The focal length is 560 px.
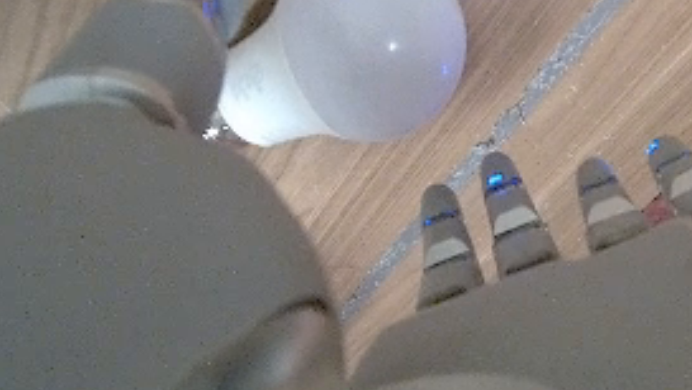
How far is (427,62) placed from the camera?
0.160 m

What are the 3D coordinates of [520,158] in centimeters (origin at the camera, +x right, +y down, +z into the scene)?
(10.5, -2.0, 32.4)

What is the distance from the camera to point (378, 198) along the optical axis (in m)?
0.306

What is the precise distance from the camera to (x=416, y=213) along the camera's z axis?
332 millimetres

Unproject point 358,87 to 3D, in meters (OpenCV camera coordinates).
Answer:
(0.004, -0.028, 0.159)

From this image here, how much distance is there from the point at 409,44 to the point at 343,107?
0.98 inches

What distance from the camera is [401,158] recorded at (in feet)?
0.932

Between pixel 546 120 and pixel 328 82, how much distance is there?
0.605ft

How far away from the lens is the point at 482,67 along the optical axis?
0.249 m

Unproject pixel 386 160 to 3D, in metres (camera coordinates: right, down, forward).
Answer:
(0.022, -0.016, 0.282)

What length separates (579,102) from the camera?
0.984 feet

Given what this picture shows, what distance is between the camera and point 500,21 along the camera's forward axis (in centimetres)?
23.0

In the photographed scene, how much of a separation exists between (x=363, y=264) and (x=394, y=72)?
0.209m

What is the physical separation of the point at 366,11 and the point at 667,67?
24.2 cm

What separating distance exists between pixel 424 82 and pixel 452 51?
14 mm

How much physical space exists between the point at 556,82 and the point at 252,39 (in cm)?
16.7

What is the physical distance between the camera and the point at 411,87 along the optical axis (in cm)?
16.1

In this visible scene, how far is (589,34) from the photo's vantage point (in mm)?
256
